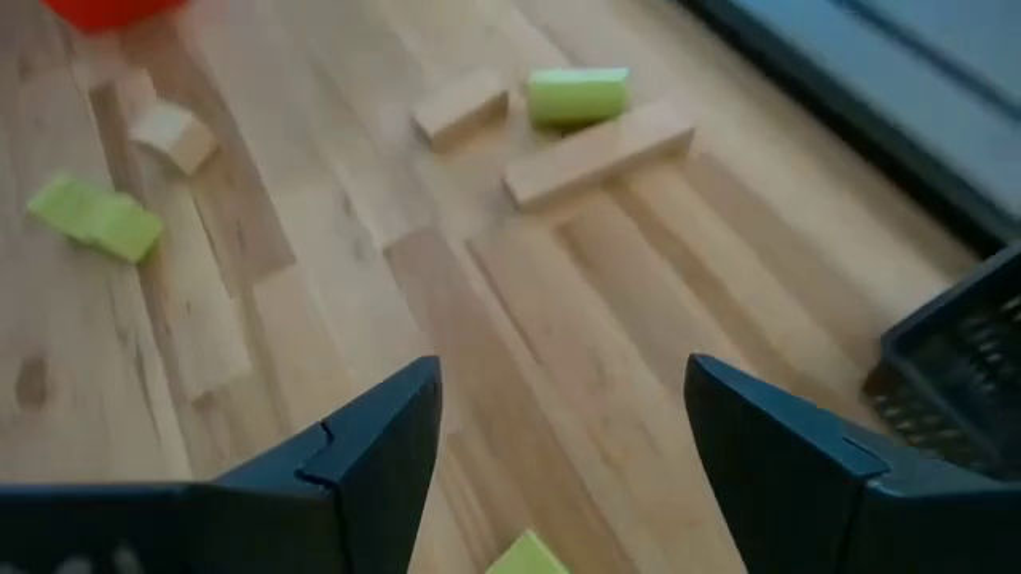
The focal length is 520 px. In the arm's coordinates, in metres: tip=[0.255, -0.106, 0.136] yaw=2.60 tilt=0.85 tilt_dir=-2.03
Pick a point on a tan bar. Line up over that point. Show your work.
Tan bar: at (599, 155)
Where the gripper would land: (570, 477)
Offset right in the picture ~ 0.025 m
Offset up in the picture ~ 0.178 m
Picture right, in the arm's axes = (cos(yaw), sin(yaw)) = (cos(2.60), sin(2.60)) = (-0.857, 0.516)
Picture up, in the arm's axes = (-sin(yaw), cos(yaw)) = (-0.516, -0.857)
Move = offset right * picture right + offset up * picture up = 0.025 * (-0.857, 0.516) + 0.178 * (-0.516, -0.857) = (-0.113, -0.140) m
Goal = tip + move = (0.255, -0.106) + (-0.113, -0.140) = (0.142, -0.246) m
Length of the move = sqrt((-0.113)**2 + (-0.140)**2) = 0.180 m
Lined up before the move (within 0.02 m)? 0.180 >= 0.02, so no
